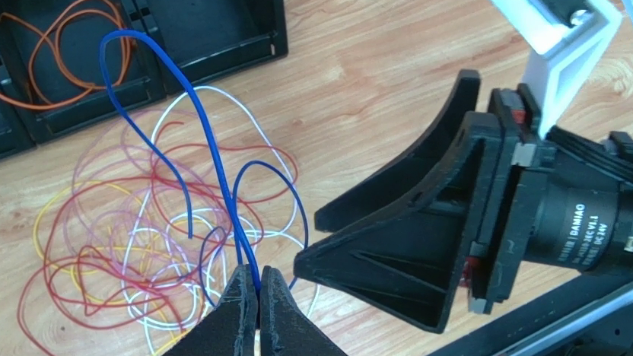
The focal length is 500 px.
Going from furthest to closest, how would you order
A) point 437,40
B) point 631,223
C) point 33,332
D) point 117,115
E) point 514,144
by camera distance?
point 437,40, point 117,115, point 33,332, point 631,223, point 514,144

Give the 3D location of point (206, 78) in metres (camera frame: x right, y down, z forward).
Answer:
(-0.103, -0.091, 0.456)

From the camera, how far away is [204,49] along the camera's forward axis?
1.584 feet

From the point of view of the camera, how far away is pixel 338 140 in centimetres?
50.4

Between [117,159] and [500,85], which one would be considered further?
[500,85]

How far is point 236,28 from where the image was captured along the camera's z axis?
0.495 m

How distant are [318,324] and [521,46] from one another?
373 millimetres

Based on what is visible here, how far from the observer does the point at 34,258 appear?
41.3 cm

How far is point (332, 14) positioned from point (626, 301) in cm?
43.0

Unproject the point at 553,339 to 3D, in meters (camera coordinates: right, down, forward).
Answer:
(0.239, 0.165, 0.516)

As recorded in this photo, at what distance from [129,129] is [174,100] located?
5.1 centimetres

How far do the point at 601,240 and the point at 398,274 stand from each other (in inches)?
3.35

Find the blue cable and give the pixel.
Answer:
(137, 35)

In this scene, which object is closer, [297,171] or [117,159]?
[117,159]

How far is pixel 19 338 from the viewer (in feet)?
1.305

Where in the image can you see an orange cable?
(30, 104)

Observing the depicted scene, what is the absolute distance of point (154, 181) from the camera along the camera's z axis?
452mm

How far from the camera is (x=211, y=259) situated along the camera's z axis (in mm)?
451

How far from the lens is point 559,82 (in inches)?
8.00
